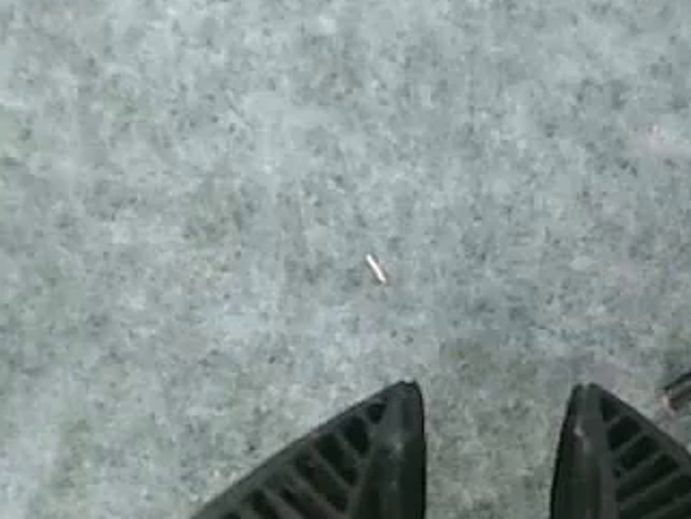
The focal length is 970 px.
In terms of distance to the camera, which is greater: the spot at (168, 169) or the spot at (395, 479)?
the spot at (168, 169)

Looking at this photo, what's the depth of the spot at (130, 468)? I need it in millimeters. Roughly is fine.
138 millimeters

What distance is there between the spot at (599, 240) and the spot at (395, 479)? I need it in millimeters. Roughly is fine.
49 millimeters

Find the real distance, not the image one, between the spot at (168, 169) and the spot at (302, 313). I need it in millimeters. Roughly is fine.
27 millimeters

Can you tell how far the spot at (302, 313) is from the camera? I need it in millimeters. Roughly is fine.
139 millimeters

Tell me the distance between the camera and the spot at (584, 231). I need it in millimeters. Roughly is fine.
139 millimeters

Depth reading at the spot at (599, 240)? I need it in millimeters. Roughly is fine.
139 millimeters

